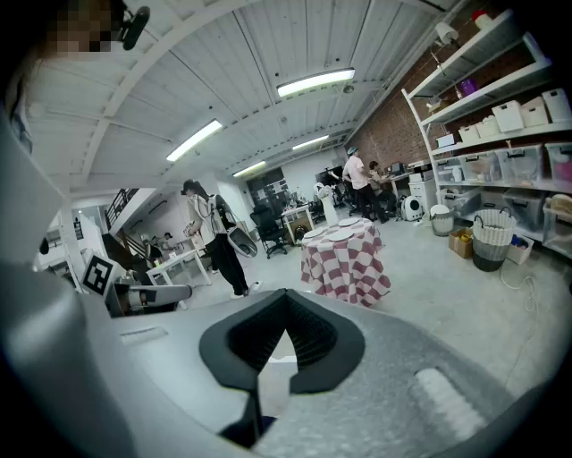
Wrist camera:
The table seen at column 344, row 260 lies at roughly 67 cm from the camera.
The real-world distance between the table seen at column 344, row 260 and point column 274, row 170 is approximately 482 cm.
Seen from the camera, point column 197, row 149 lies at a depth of 250 cm.
